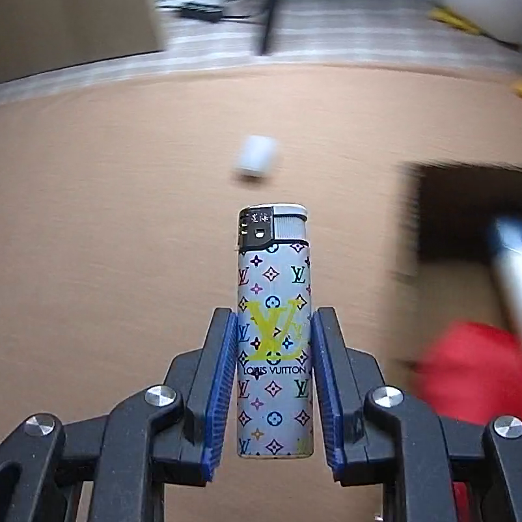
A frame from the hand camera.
true width of the patterned lighter at pixel (276, 415) - 0.021 meters.
estimated 3D distance, the red cloth at pixel (474, 377) to the patterned lighter at pixel (276, 415) - 0.102 meters.
the patterned lighter at pixel (276, 415) z-depth - 0.104 meters.
